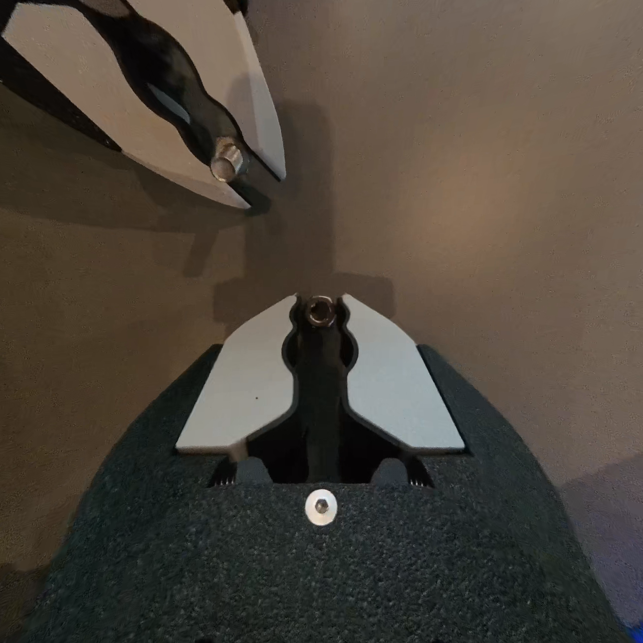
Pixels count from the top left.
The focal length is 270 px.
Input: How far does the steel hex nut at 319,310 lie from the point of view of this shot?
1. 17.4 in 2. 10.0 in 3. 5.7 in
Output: 3.
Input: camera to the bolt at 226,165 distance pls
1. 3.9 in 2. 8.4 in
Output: 1.
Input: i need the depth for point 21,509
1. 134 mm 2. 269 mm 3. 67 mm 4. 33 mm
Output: 1.
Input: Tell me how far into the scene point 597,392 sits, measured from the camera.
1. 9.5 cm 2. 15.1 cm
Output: 2.
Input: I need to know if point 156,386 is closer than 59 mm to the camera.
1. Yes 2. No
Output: 2.
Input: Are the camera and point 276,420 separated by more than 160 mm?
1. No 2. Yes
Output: 1.
